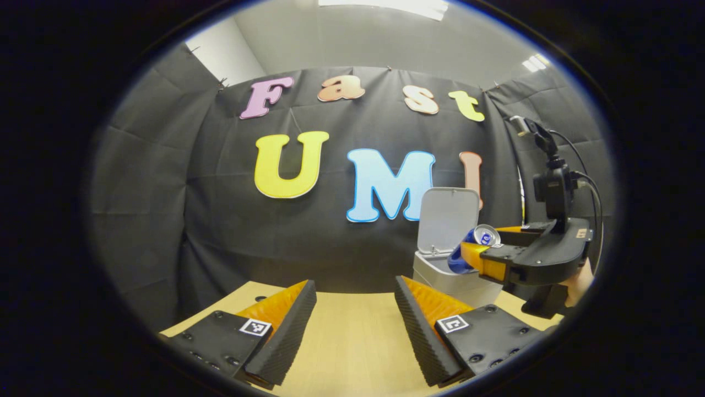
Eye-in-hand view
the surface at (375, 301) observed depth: 64.9 centimetres
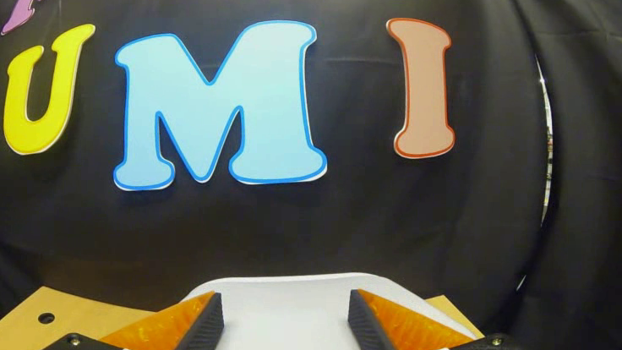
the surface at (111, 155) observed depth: 36.7 centimetres
